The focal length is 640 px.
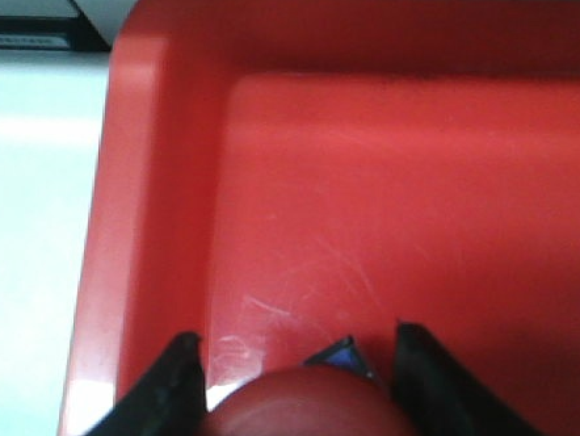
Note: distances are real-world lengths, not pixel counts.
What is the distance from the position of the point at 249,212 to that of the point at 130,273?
4.1 cm

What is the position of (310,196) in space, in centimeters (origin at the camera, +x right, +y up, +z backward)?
(0.6, 0.6, -17.6)

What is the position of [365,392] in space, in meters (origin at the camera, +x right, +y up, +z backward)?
(0.010, -0.023, -0.088)

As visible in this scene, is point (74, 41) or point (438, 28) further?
point (74, 41)

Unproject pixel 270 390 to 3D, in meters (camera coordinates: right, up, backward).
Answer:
(-0.003, -0.023, -0.088)

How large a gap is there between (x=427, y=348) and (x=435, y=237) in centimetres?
7.2

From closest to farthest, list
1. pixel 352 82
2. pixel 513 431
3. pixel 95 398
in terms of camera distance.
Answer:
pixel 513 431
pixel 95 398
pixel 352 82

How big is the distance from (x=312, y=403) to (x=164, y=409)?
0.020 meters

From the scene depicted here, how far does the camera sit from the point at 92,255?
147 millimetres

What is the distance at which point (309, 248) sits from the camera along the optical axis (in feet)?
0.567

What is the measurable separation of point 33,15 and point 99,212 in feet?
0.224

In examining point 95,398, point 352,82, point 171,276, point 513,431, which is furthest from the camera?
point 352,82

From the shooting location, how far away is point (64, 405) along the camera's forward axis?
0.140m

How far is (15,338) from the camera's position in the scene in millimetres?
177

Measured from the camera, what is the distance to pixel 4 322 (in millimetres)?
178

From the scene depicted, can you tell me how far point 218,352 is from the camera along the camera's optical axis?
0.550ft

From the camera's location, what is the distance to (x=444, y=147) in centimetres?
17.5

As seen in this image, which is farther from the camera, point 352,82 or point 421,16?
point 352,82

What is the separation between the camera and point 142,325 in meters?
0.149

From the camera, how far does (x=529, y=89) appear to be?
6.89 inches

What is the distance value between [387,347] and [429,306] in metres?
0.015

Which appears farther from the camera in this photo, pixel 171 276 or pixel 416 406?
pixel 171 276

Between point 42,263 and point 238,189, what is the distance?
5.8 centimetres
